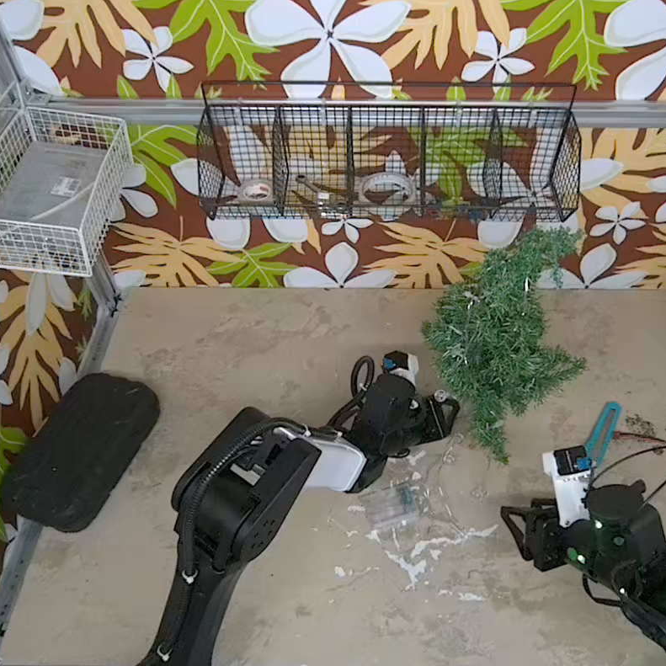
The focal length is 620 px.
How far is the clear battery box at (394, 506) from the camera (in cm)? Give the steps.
Opposite edges: (364, 514), (424, 498)
Actual size: about 9.4 cm
Apparent size = sqrt((424 - 364)^2 + (514 - 498)^2) = 62 px
Depth = focal length * actual size / apparent size = 620 * 9.4 / 62 = 94.0 cm
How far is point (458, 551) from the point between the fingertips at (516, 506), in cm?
12.5
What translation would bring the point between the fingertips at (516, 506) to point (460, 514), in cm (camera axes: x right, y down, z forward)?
-6.1, 3.8, 10.4
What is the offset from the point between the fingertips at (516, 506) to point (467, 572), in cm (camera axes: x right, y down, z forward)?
-5.9, 10.6, 4.7
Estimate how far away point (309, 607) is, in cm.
85.8
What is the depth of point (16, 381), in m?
0.96
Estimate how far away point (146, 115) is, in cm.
92.5
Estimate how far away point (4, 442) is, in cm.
92.3
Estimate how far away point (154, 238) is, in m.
1.17
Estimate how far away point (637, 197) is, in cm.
109.8
